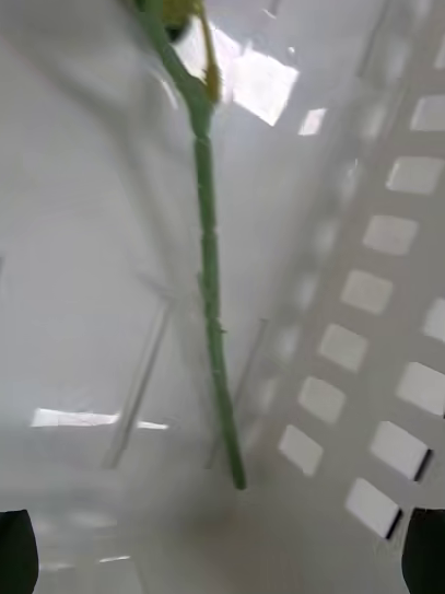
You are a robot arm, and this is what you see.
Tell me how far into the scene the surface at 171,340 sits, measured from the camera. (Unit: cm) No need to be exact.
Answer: 16 centimetres
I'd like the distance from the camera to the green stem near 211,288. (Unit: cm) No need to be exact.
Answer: 17 centimetres
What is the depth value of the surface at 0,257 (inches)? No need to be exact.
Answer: 5 inches
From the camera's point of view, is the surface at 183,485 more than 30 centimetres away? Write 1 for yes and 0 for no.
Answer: 0
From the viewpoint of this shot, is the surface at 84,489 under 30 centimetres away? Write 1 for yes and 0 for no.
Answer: 1
